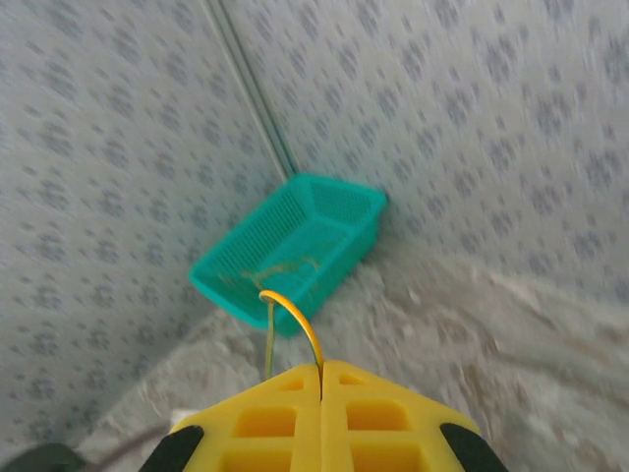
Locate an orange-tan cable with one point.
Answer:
(292,311)

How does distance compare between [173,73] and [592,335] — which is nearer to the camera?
[592,335]

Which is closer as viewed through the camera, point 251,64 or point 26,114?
point 26,114

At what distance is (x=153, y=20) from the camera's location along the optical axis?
2.063 feet

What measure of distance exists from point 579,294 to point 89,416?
89.9cm

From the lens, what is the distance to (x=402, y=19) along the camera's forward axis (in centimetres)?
48.4

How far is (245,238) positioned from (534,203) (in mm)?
539

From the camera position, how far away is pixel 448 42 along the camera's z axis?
1.523 ft

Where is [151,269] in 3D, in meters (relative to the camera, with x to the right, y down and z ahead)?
(-0.321, 0.066, 0.750)

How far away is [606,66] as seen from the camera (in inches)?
14.73

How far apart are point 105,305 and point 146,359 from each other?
0.534 feet

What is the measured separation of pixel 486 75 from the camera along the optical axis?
0.460m

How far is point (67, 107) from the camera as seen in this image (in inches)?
22.80

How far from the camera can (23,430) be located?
0.664 metres

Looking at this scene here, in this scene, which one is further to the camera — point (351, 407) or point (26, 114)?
point (26, 114)

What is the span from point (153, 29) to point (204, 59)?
99mm

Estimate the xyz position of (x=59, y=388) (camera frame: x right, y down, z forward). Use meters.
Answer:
(-0.464, 0.276, 0.688)

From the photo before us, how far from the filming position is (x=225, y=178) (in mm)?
809
